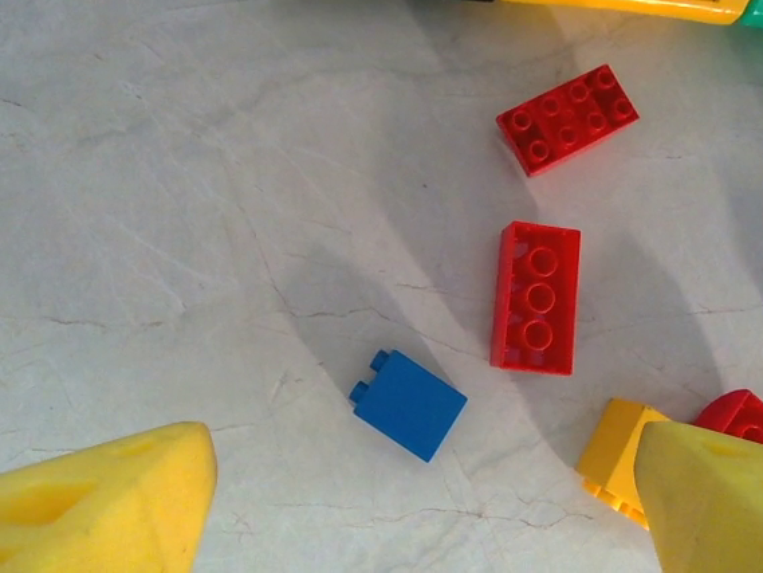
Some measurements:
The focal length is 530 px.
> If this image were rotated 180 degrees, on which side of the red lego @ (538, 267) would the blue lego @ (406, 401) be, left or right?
right
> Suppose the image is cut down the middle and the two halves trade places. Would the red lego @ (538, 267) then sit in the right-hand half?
no
